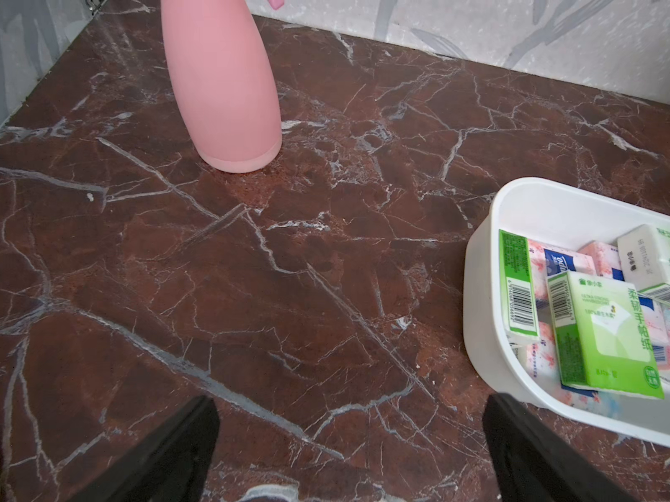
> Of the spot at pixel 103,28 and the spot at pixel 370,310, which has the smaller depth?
the spot at pixel 370,310
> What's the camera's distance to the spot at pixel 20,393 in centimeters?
18.9cm
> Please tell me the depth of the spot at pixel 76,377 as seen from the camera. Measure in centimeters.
19.5cm
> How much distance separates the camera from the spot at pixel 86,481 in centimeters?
17.4cm
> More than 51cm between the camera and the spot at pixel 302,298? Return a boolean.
false
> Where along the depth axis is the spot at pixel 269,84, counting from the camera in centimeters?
23.0cm
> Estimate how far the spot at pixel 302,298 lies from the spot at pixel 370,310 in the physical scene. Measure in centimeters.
5.6cm
